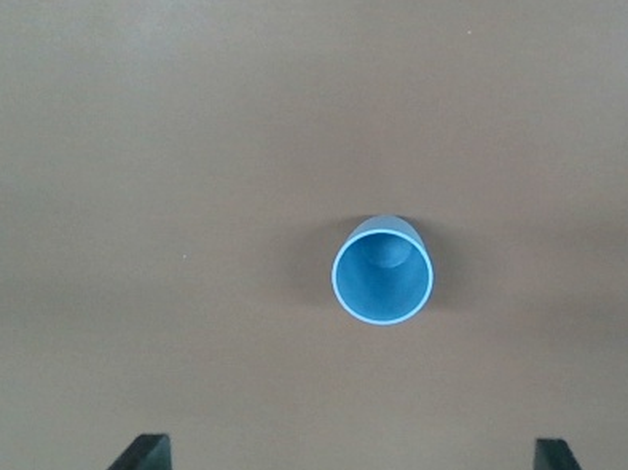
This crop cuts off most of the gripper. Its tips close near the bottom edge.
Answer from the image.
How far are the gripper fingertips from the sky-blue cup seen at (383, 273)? Around 0.413 m.
